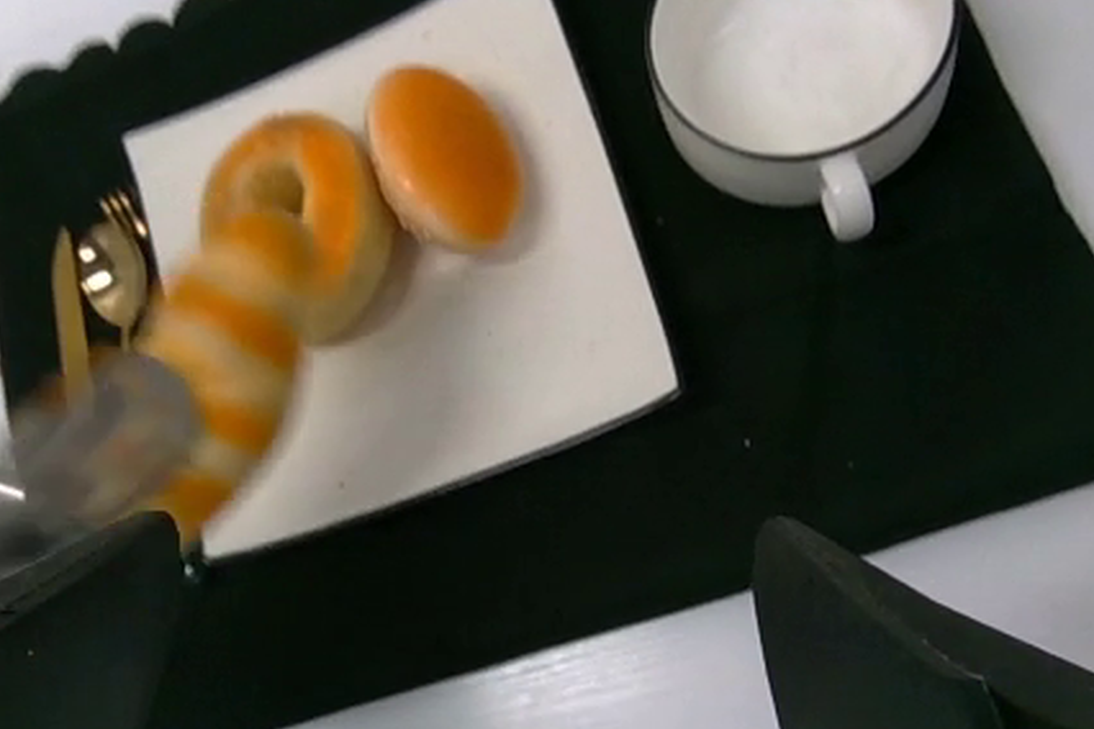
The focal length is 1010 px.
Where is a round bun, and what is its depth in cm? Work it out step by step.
Pixel: (440, 147)
Edges: (444, 73), (444, 245)
Apparent span = 245 - 73 = 172 px
Real span ≈ 7.1 cm
Distance from the camera = focal length * real span / apparent span = 1010 * 7.1 / 172 = 41.7 cm
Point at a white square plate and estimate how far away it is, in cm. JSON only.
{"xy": [486, 365], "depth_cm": 40.7}
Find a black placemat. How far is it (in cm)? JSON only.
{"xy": [925, 378], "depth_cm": 35.6}
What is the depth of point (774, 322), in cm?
37.9
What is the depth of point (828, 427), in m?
0.363
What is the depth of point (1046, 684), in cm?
8.3
